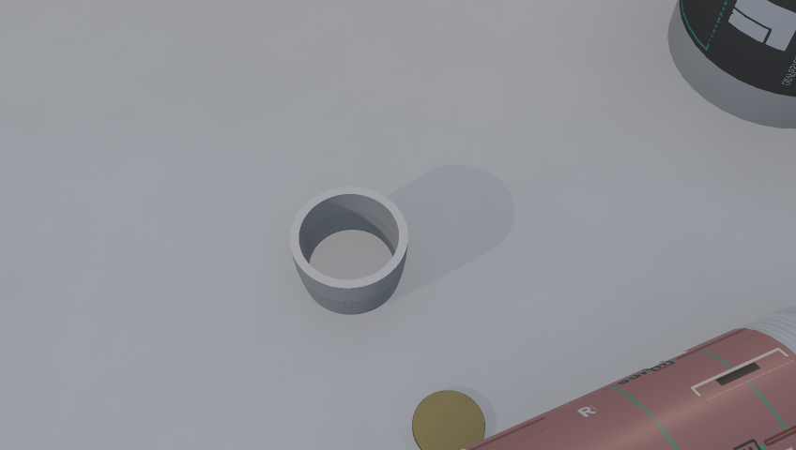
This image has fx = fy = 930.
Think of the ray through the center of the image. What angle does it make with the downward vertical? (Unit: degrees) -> 32
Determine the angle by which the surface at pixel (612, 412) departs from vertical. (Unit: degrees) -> 53
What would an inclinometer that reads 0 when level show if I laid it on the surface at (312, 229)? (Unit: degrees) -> 85
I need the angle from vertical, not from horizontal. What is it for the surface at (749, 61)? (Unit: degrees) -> 0
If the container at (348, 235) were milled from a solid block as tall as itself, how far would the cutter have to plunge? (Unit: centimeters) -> 1.6
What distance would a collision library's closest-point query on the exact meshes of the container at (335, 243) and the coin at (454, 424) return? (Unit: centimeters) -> 2.9
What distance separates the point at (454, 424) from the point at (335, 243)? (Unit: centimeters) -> 6.2
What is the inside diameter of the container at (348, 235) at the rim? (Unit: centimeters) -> 2.6
